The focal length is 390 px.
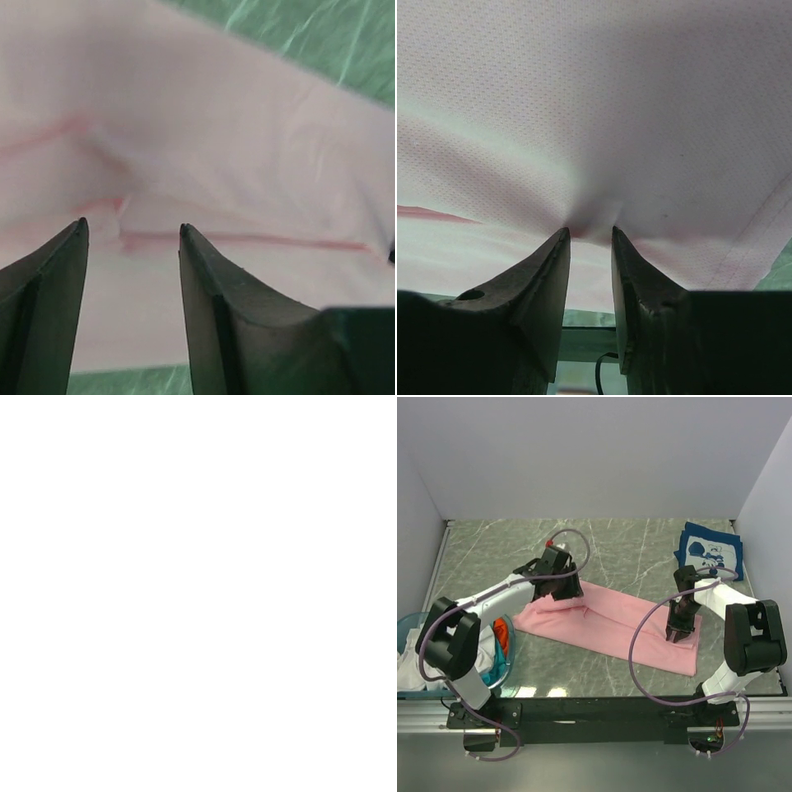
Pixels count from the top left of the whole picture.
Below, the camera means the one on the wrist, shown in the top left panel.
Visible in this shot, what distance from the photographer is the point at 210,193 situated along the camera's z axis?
0.27 metres

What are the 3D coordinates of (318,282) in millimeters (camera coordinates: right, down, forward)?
(105, 74, 359)

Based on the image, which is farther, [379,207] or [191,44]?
[379,207]

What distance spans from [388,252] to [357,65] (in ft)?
0.63

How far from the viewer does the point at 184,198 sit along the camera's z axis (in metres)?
0.26

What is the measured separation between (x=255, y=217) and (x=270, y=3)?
0.477 ft

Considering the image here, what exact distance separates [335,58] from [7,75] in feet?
0.73

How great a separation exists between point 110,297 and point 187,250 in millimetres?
151

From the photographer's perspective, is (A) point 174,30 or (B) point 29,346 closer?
(B) point 29,346

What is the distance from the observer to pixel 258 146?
0.28 meters

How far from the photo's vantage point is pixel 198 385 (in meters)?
0.09

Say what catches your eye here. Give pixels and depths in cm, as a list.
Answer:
- pink cloth (229, 143): 26.2 cm

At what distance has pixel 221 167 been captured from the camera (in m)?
0.27

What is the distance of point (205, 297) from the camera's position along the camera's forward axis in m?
0.08

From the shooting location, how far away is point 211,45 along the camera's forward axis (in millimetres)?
233

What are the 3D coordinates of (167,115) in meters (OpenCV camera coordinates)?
(-0.018, -0.049, 0.232)

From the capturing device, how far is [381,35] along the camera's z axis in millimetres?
303

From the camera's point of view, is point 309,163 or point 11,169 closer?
point 11,169
